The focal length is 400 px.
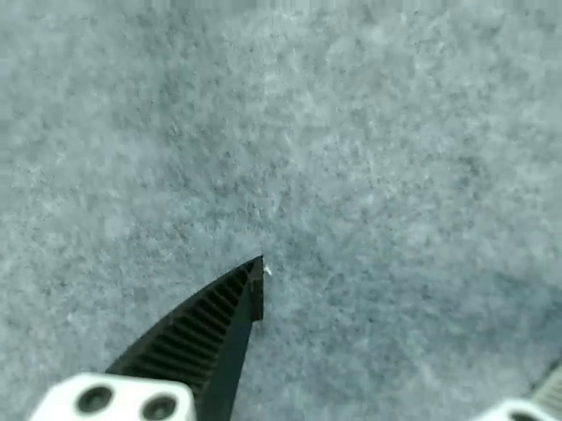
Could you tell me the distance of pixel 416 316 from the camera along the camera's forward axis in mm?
110

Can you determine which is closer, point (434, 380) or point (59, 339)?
point (434, 380)

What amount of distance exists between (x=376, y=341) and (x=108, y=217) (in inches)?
3.89

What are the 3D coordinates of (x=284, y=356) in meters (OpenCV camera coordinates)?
(0.001, 0.043, 0.118)

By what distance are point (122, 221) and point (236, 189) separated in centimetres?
4.3

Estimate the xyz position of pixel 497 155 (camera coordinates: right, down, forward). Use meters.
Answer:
(0.060, -0.015, 0.111)

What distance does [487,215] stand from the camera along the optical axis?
10.9 cm

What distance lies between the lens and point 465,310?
0.107 m

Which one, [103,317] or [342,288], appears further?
[103,317]

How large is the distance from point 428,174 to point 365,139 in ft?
0.070

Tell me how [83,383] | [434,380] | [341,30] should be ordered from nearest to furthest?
[83,383], [434,380], [341,30]

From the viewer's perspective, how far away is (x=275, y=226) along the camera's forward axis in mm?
124

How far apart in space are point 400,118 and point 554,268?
0.058 meters

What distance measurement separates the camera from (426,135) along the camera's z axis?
11.6 centimetres

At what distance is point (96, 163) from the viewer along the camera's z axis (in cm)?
14.6

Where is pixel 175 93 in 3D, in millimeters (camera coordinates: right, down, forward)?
(-37, -42, 142)

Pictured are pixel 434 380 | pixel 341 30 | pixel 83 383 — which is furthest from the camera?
pixel 341 30

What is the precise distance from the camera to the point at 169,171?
138mm

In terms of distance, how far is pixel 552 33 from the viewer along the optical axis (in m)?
0.112

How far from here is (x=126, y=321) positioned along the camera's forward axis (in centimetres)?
13.3

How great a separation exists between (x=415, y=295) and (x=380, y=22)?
84 mm

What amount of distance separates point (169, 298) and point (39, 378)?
0.189 ft
